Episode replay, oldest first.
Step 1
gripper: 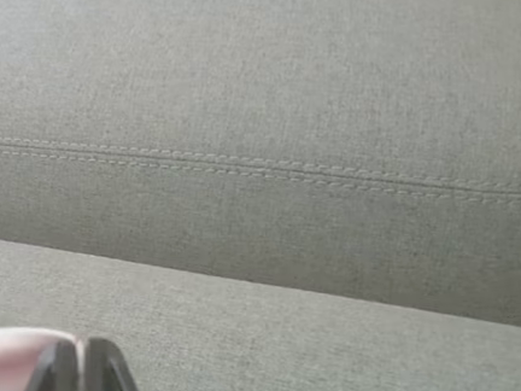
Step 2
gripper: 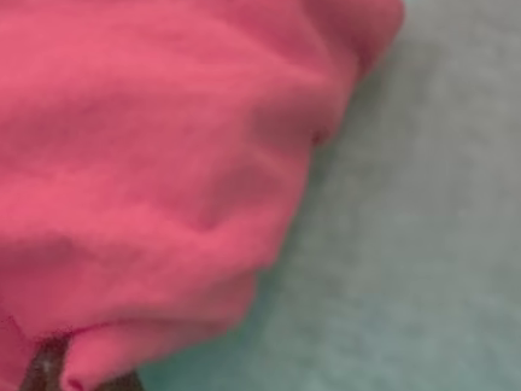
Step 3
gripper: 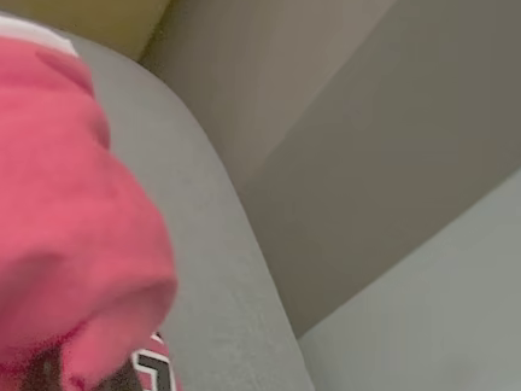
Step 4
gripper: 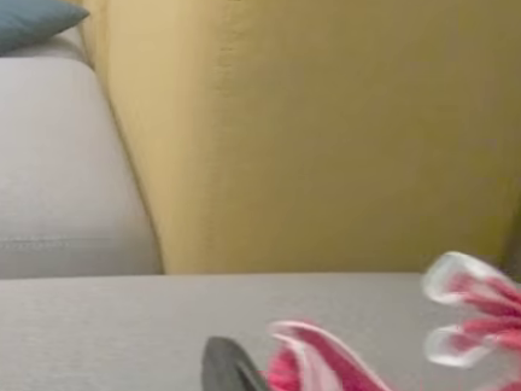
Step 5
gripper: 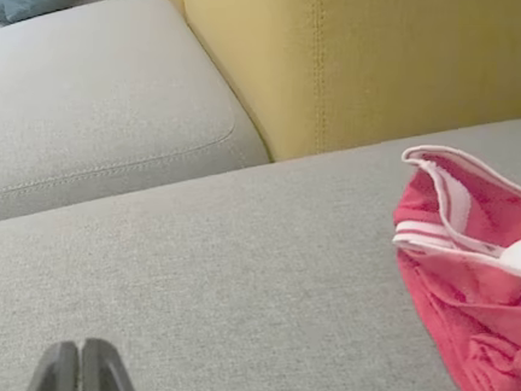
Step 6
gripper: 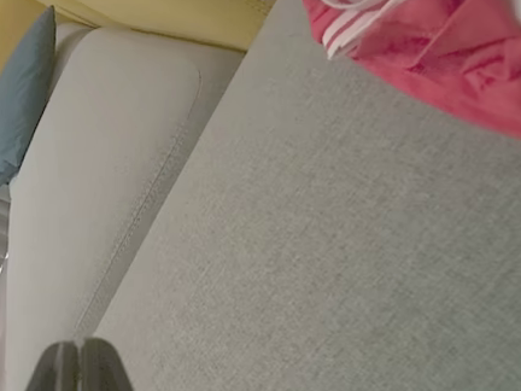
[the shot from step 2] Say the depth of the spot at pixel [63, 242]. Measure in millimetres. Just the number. 83
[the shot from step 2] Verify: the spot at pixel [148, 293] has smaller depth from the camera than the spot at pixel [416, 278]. yes
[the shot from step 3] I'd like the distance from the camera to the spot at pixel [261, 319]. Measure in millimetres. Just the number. 320
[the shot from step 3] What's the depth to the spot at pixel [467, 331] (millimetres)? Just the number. 557
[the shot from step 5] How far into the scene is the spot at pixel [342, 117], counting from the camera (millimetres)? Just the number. 628
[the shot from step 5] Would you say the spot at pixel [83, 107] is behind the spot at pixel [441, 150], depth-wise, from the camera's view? yes
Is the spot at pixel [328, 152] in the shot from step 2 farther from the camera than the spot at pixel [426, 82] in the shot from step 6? no
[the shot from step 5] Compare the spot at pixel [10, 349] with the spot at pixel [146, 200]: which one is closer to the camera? spot at pixel [10, 349]
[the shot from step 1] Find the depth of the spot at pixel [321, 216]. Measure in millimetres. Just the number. 352
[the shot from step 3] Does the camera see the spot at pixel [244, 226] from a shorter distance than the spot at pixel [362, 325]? yes
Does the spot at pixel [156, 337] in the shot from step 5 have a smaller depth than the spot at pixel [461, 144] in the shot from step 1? yes
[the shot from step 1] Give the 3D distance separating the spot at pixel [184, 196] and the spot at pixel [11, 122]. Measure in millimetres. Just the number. 125
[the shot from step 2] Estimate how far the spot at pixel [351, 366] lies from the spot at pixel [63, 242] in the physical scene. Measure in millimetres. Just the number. 52
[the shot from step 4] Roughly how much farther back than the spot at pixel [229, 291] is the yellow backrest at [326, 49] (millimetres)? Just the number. 94
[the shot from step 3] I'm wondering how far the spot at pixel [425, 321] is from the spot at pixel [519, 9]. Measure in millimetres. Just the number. 272
